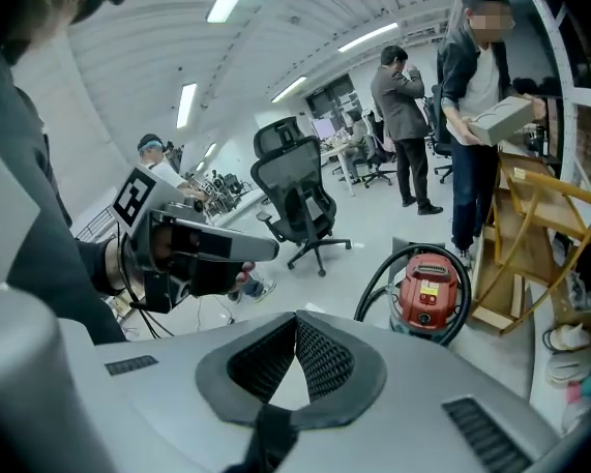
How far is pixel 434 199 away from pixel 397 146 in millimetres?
783

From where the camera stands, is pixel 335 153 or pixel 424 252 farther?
pixel 335 153

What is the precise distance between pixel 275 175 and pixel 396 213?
4.705 feet

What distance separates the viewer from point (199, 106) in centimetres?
229.6

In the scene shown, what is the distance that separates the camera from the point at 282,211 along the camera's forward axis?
1.12 meters

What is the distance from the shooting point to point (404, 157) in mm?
1321

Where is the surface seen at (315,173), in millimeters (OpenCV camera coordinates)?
(146, -471, 1109)

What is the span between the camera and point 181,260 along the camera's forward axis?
0.506 ft

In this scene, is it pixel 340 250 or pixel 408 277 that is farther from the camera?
pixel 340 250

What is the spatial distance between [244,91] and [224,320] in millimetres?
4609

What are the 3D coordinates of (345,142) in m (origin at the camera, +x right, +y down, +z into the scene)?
(0.797, -1.509, 2.212)

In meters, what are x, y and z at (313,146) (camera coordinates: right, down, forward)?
(0.123, -0.629, 0.996)

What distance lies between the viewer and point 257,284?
4.958 feet

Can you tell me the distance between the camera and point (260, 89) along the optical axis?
10.203ft

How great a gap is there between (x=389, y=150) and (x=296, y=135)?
187.5cm

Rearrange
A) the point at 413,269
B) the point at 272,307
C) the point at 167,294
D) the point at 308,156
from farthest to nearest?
1. the point at 272,307
2. the point at 308,156
3. the point at 413,269
4. the point at 167,294

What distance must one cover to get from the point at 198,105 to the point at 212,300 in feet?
11.82

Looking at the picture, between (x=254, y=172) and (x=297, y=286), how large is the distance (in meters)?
1.04

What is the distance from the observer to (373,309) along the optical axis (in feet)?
3.07

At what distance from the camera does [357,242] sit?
5.030ft

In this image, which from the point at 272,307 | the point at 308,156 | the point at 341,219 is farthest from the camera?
the point at 341,219

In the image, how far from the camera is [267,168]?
911 millimetres

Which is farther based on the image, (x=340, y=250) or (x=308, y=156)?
(x=340, y=250)
